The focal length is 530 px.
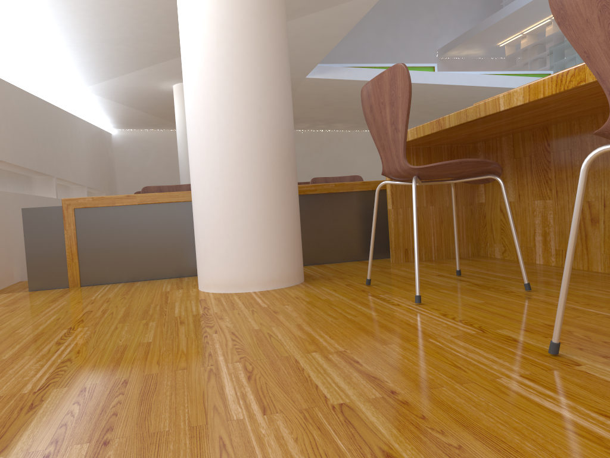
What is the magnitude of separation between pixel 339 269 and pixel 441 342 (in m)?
1.35

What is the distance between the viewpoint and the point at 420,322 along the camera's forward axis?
4.21ft

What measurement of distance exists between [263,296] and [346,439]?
3.86ft

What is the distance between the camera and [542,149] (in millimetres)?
2120

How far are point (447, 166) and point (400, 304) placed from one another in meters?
0.43

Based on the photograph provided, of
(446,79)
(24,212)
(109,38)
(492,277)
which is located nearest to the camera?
(492,277)

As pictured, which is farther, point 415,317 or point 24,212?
point 24,212

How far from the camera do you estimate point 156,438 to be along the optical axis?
2.36 ft

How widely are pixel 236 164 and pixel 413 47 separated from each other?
13.8 m

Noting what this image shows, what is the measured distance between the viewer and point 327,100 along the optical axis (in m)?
10.8

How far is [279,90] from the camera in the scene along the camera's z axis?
1993mm

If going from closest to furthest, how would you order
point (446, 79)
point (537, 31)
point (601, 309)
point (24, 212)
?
point (601, 309)
point (24, 212)
point (446, 79)
point (537, 31)

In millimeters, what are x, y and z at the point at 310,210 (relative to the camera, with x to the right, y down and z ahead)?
(26, -95, 2684)

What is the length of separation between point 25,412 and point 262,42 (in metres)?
1.50

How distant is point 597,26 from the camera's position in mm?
822

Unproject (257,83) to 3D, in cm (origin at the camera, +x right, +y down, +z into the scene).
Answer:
(-17, -53, 193)

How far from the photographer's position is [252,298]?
1.80 meters

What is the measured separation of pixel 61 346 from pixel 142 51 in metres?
6.64

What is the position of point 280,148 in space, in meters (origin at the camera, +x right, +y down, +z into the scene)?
(-0.09, -0.30, 1.99)

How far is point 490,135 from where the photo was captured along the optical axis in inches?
89.7

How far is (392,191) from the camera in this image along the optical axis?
2.52 m

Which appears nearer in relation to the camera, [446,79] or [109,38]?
[109,38]
